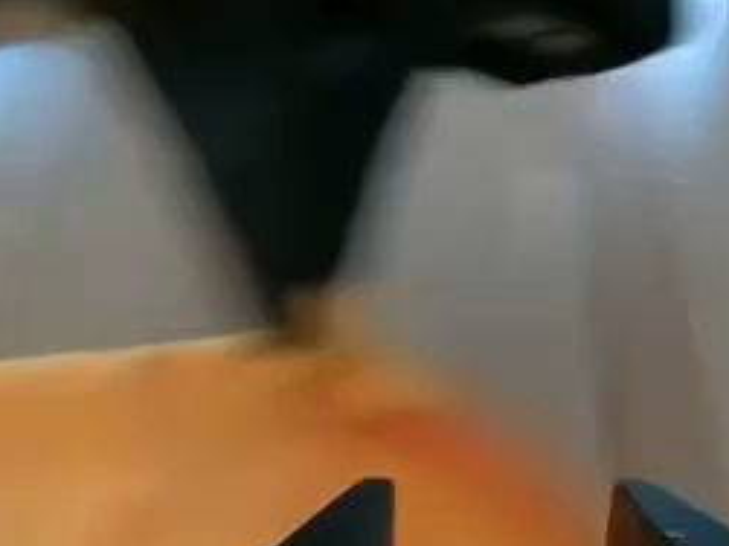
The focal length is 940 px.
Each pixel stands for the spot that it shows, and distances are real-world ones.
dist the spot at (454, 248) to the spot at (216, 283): 75 millimeters
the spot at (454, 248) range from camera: 281 millimeters
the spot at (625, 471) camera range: 210 millimeters
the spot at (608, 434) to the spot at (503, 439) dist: 25 millimeters
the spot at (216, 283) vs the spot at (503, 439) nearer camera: the spot at (503, 439)
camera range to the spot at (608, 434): 219 millimeters
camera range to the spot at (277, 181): 171 millimeters
